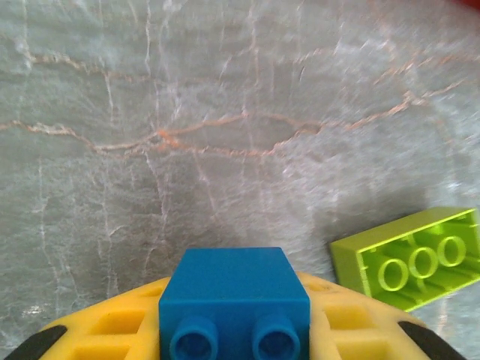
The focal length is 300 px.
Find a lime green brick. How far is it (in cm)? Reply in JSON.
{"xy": [412, 260], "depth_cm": 12.1}
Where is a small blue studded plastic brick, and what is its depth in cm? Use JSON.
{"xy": [234, 304], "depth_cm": 6.5}
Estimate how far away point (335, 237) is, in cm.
13.8
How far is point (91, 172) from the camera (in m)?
0.11
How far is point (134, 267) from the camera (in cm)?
11.5
